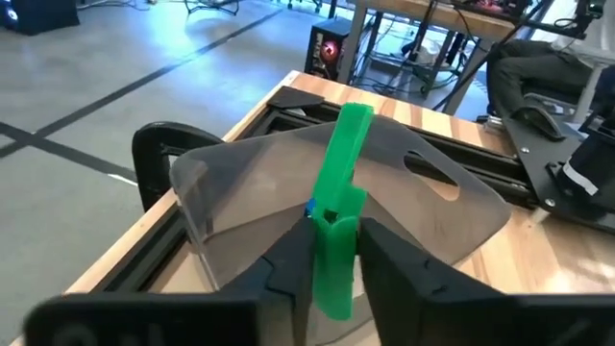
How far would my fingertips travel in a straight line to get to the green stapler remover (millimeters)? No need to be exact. 10 millimetres
